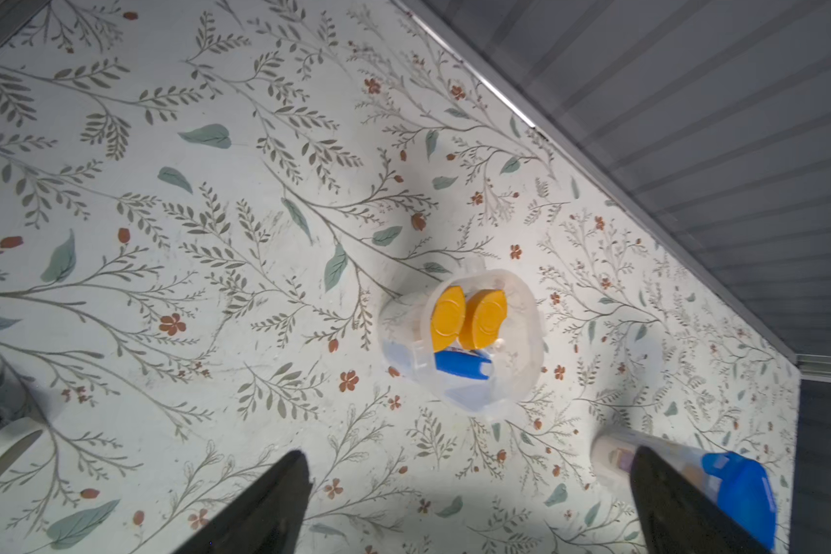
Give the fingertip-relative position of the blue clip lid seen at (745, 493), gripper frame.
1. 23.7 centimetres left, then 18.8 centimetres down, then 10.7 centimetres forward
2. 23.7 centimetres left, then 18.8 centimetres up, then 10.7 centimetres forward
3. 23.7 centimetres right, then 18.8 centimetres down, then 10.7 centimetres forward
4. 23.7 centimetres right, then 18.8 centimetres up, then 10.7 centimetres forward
3

